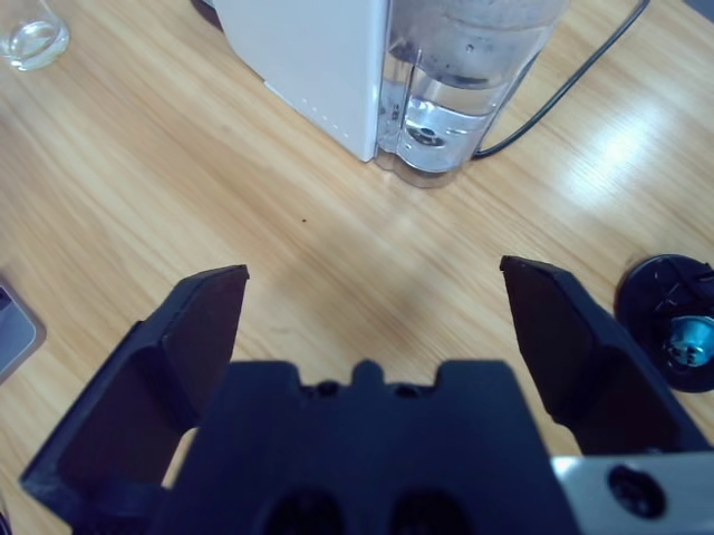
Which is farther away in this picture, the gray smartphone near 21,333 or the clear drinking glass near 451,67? the gray smartphone
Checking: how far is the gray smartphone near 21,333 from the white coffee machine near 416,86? approx. 12.8 inches
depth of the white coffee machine approx. 7.7 inches
